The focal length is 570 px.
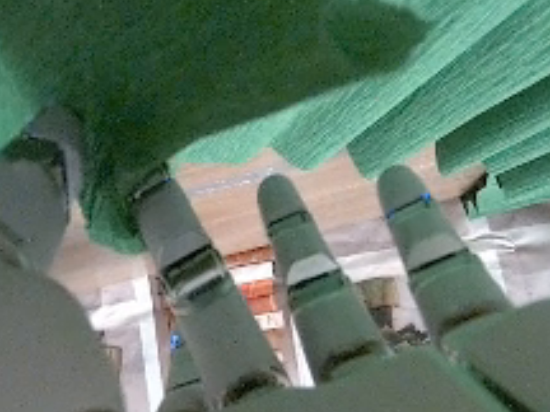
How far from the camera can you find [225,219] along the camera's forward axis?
462 millimetres

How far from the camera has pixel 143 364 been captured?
63.0cm

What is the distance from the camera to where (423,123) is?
283mm

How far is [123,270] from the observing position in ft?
1.859

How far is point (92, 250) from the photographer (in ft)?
1.464
